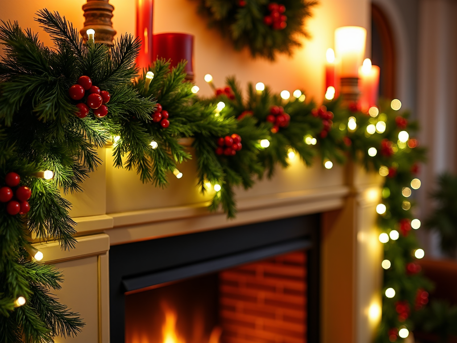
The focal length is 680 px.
Along the viewing direction, how far away is the tall red pillar candle at (368, 85) in metres? Just the number.
1.45
So which is further, the red berry cluster at (91, 98) or the spot at (351, 139)?
spot at (351, 139)
What's the camera depth reading for the spot at (13, 223) in metres? Just the number.
0.79
depth of the spot at (263, 186)
Report lengths in metres. Just the number.
1.14
Depth of the spot at (309, 43) from the viewer in metres? Just the number.
1.38
Estimate the true distance between the red berry cluster at (91, 98) and the spot at (351, 139). Report lengths in metres. Just the number.
0.61
